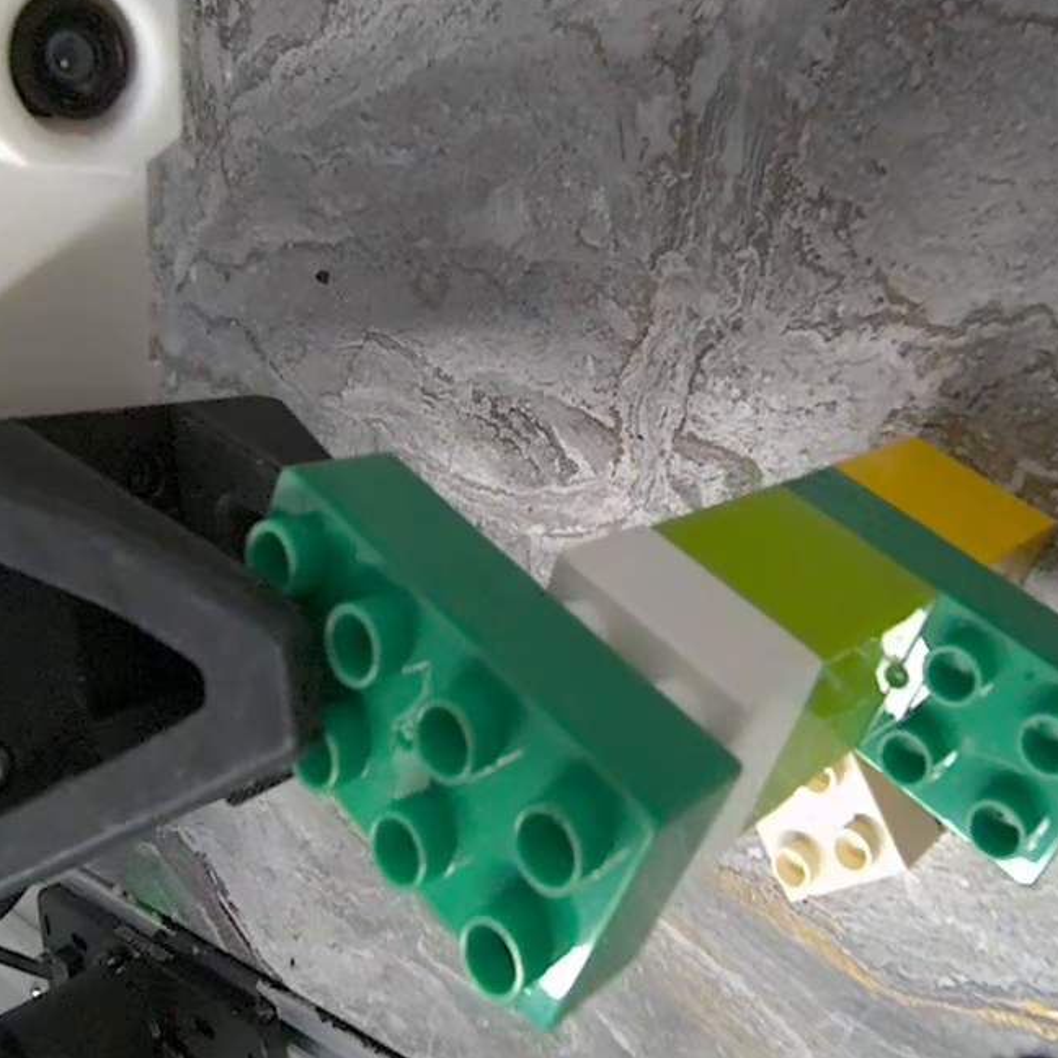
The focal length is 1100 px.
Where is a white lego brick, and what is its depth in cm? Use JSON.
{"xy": [732, 670], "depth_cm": 13.5}
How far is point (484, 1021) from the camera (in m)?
0.349
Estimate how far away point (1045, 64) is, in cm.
20.0
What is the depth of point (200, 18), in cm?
36.8
